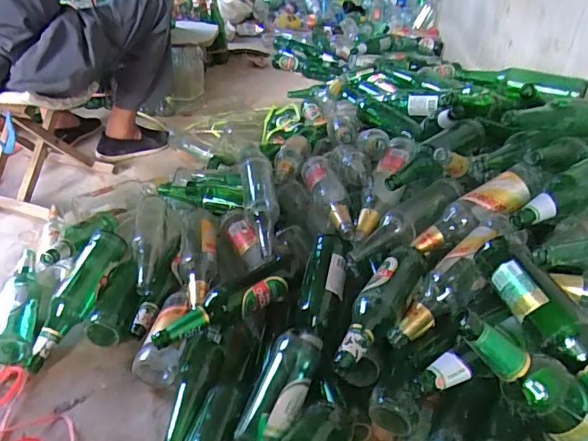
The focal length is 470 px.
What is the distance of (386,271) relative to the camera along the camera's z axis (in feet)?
2.423

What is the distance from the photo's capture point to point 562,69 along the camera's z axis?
121.4 centimetres

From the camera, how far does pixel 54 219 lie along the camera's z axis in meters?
1.055

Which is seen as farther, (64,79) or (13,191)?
(13,191)

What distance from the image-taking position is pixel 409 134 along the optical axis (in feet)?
3.673

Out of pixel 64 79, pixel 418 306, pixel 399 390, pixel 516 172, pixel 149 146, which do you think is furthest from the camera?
pixel 149 146

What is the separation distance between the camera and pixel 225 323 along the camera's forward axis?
30.68 inches

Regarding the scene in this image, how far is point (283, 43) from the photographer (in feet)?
7.691

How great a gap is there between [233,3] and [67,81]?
64.75 inches

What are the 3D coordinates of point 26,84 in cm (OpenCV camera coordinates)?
(-55.6, -28.2, 95.2)

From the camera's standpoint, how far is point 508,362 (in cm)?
49.3

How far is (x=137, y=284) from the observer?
0.833m

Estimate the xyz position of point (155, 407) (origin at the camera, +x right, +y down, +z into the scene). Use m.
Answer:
(-0.217, 0.292, 0.723)

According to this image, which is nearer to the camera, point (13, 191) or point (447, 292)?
point (447, 292)

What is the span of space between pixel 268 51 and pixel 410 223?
1.693 metres

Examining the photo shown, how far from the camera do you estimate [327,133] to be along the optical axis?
129.4cm

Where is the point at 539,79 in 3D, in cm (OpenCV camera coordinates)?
(56.0, -32.3, 109.1)

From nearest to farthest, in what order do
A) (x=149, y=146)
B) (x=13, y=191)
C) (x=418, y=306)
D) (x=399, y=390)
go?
(x=399, y=390), (x=418, y=306), (x=13, y=191), (x=149, y=146)

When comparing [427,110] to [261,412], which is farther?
[427,110]

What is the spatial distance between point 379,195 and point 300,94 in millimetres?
1079

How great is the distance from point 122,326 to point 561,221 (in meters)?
0.762

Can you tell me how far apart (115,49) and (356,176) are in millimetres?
660

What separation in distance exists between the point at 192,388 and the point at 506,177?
62.4 cm
